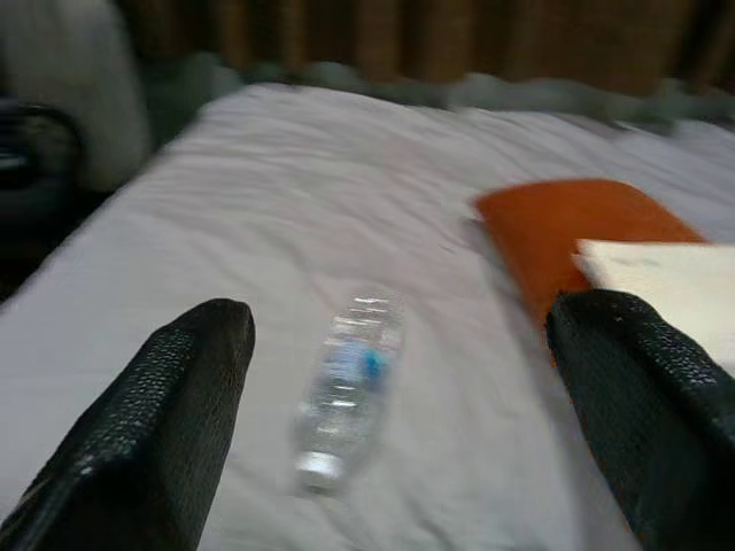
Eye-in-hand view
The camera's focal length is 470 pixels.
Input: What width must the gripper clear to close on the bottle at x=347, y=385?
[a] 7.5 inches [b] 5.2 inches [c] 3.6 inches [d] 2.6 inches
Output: [d] 2.6 inches
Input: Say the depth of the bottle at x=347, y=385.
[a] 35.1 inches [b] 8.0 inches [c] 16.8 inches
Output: [c] 16.8 inches
